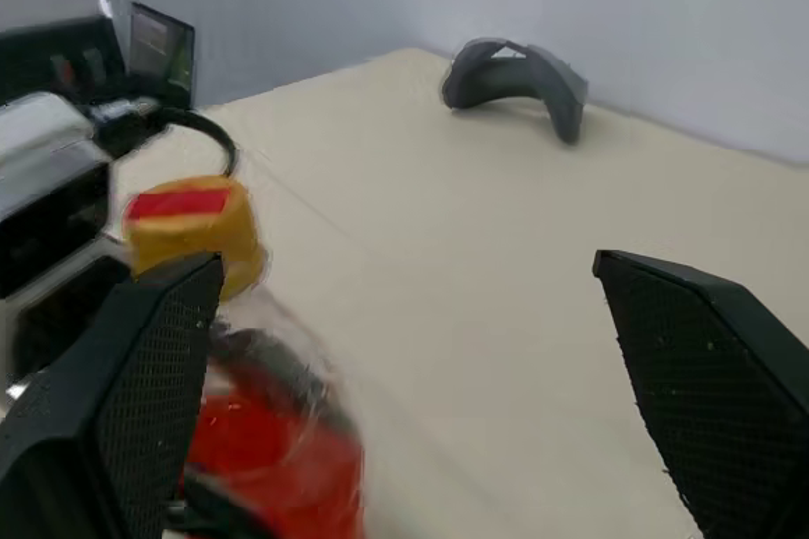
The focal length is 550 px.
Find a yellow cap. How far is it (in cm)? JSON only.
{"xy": [193, 215], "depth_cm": 11.7}
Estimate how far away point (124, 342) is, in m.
0.066
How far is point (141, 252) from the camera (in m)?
0.115
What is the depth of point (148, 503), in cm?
6.7
